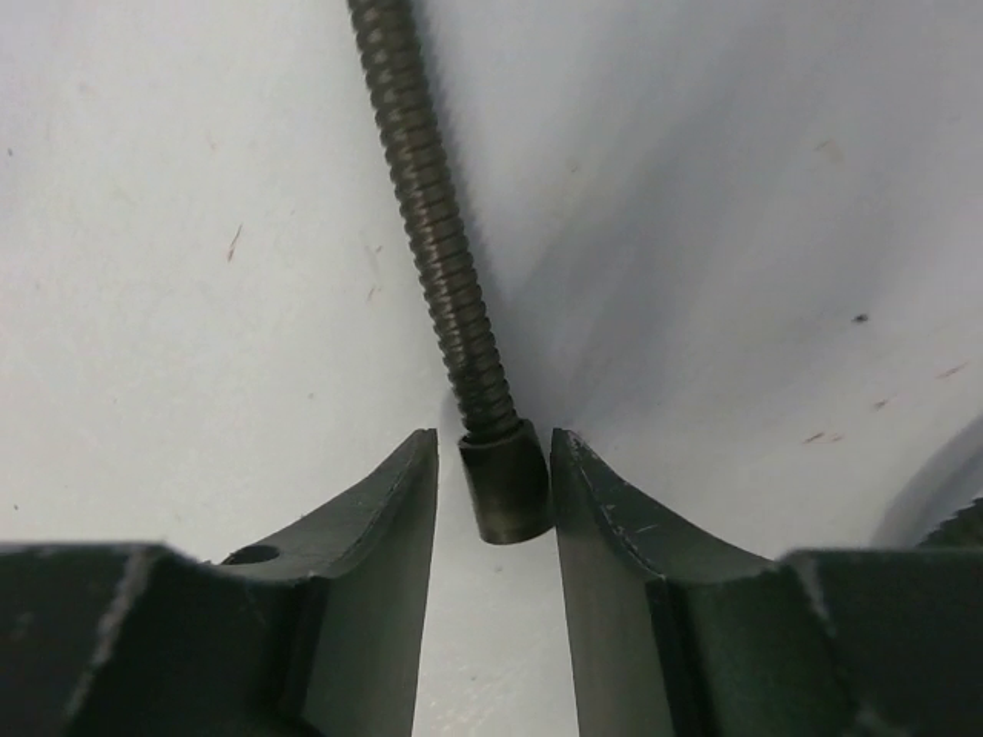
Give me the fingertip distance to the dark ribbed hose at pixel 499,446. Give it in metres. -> About 0.004 metres
